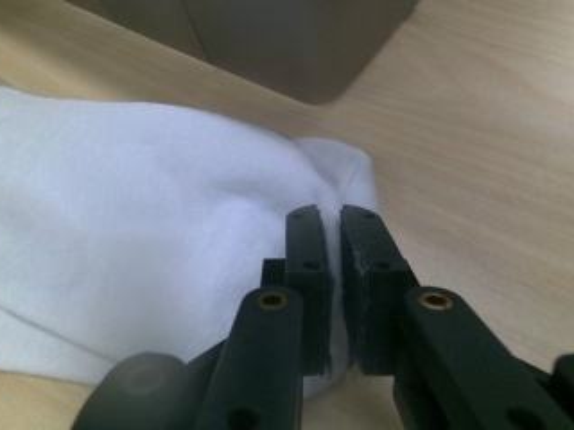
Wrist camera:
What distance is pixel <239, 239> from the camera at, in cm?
About 10.0 cm.
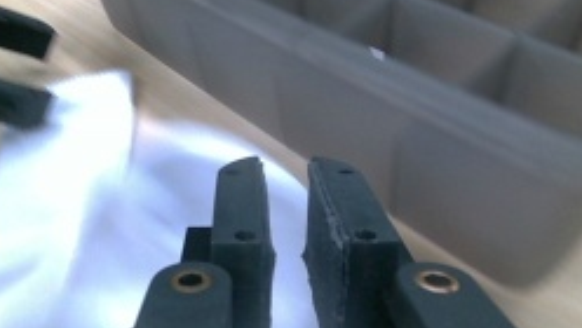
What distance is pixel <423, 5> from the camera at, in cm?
About 22.6 cm.
